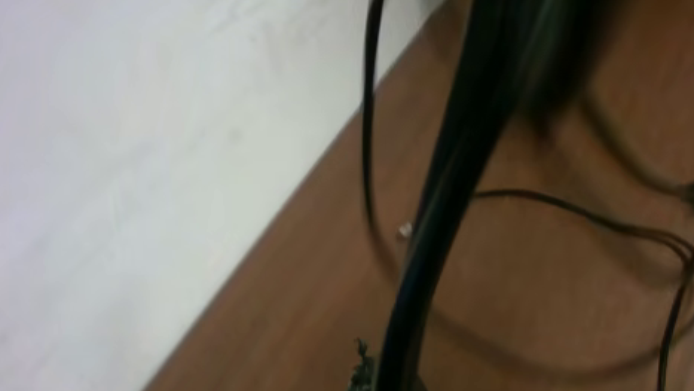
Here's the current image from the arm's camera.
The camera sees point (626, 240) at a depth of 33.7 centimetres.
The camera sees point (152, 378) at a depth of 46.5 centimetres.
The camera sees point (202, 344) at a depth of 46.4 centimetres.
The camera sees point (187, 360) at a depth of 45.9 centimetres.
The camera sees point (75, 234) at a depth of 40.0 centimetres.
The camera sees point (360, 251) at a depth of 45.1 centimetres.
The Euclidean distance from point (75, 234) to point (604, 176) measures 43.0 centimetres.
